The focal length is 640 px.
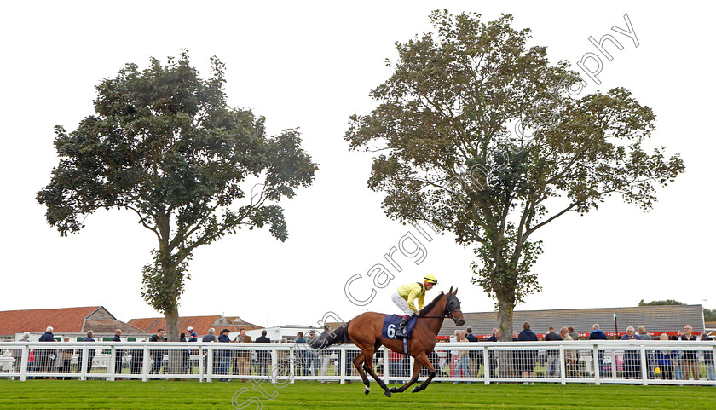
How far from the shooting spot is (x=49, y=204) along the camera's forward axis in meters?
26.6

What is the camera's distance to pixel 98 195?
26.9 metres

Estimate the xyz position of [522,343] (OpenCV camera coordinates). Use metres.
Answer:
(3.82, 3.20, 14.80)

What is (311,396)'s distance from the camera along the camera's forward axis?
38.7ft

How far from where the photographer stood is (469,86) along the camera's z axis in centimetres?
2528

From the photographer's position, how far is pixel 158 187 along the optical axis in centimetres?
2564

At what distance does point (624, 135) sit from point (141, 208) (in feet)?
64.3

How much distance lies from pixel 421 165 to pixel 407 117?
208 cm

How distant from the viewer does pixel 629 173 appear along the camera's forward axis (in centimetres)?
2464

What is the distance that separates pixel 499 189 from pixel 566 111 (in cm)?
390

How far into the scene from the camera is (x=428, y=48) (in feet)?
85.6

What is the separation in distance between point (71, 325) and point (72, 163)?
159ft

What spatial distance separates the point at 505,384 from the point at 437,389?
231cm

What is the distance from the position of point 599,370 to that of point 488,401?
5079 millimetres

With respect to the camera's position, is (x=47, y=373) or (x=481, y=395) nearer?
(x=481, y=395)

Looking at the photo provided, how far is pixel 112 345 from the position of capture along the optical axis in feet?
57.6

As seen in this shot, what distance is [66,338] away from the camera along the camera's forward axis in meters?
25.8

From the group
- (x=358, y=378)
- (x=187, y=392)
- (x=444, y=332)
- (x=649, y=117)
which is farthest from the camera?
(x=444, y=332)

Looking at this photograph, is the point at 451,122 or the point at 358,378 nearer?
the point at 358,378

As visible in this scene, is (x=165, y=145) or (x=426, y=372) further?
(x=165, y=145)

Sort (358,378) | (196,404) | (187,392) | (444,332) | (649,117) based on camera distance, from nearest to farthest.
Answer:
(196,404)
(187,392)
(358,378)
(649,117)
(444,332)

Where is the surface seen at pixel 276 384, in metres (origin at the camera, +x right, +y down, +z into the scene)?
(-1.98, 4.35, 15.53)

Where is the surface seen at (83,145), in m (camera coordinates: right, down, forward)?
(-10.83, -2.35, 25.20)
